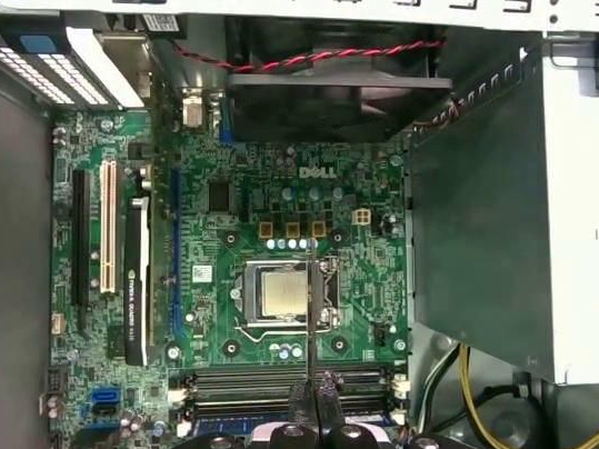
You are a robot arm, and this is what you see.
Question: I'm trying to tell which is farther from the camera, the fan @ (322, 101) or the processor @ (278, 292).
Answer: processor

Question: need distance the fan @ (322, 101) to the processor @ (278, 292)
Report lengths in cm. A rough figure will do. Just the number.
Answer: 15

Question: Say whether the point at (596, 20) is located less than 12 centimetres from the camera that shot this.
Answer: No.

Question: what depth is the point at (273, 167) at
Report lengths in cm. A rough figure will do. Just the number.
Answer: 31

